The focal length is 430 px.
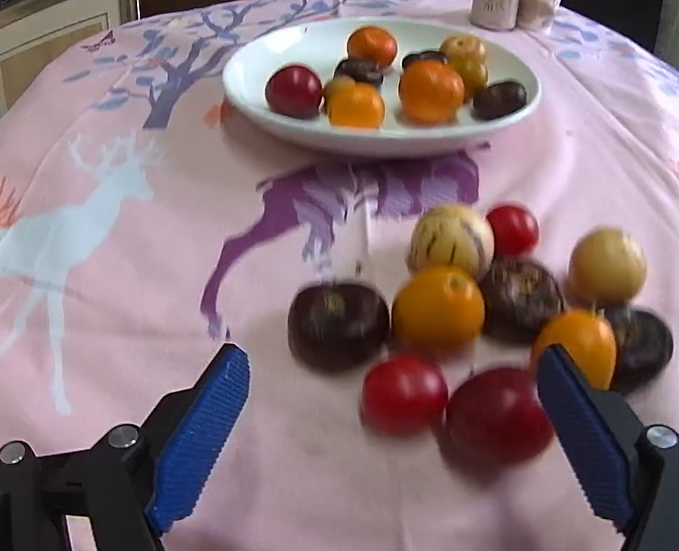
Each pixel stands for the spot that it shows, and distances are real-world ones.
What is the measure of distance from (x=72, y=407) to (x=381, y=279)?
6.29 inches

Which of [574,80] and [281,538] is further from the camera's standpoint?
[574,80]

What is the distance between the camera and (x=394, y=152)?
0.809 feet

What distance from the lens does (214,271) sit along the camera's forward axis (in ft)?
0.701

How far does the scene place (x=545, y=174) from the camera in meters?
0.259

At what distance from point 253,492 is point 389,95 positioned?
0.296m

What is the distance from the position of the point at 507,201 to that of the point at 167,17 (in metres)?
0.607

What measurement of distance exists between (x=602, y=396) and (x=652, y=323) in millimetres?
108

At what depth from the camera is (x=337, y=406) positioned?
0.539 feet

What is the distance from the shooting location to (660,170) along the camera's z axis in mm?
261

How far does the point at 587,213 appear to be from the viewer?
0.233 metres

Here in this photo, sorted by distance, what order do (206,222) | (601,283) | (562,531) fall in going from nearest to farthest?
(562,531) → (601,283) → (206,222)

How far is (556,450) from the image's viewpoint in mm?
142

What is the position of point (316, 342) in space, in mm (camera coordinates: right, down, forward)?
(-9, 26, 167)

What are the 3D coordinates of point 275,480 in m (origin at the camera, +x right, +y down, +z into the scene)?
(-0.025, 0.076, 0.145)

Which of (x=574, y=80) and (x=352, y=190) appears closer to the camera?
(x=352, y=190)

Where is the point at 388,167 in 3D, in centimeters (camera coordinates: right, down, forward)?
(3.1, -6.9, 26.6)

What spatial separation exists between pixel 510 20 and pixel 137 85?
0.475 metres

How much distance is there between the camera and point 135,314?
194 millimetres

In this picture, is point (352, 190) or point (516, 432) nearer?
point (516, 432)

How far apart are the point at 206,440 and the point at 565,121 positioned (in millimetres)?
353

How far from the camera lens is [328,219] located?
0.235 meters

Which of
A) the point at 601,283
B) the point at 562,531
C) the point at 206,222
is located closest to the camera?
the point at 562,531
